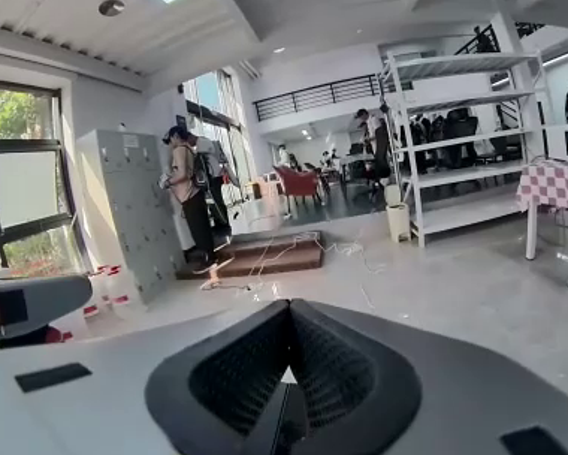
Of the point at (368,196) and the point at (485,318), the shallower in depth is the point at (485,318).
The camera sees the point at (447,190) at a depth of 2.72 m.
The range offset of the point at (284,216) beyond the point at (130,223) is 1.52 m.
The point at (289,261) sits 2.37 m from the camera.
Measured from the camera, the point at (374,9) is 1.87 m away.
